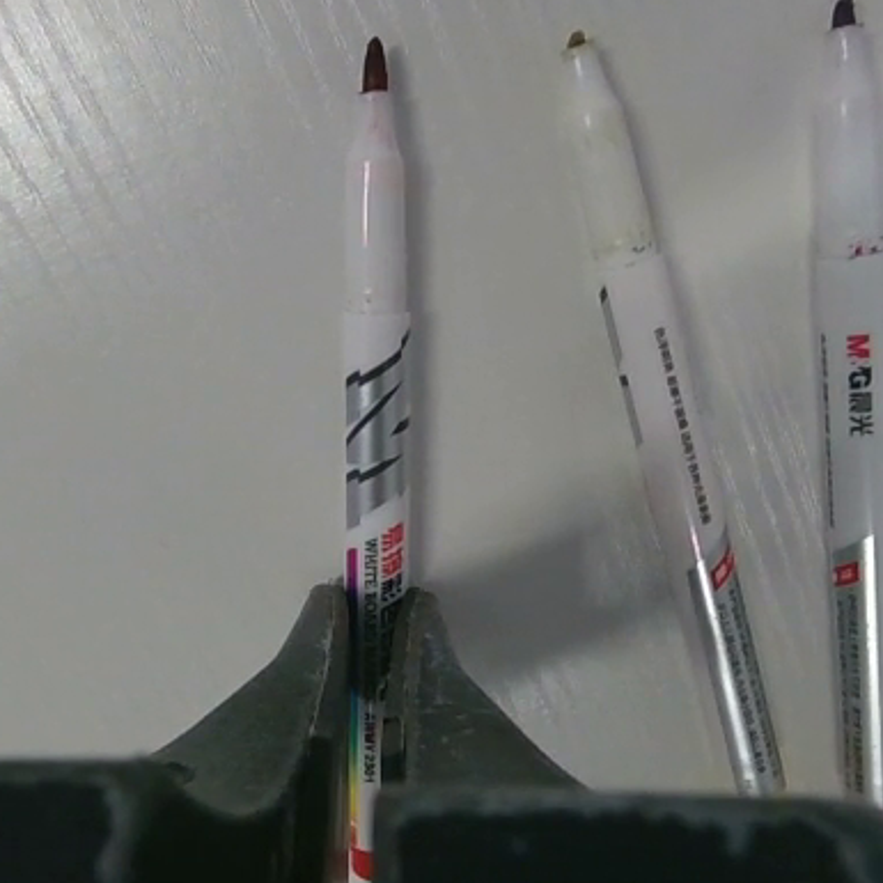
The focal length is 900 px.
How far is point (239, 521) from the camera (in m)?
0.145
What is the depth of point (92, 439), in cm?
14.0
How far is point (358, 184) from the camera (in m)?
0.124
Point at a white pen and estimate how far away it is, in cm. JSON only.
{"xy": [686, 505], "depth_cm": 14.0}
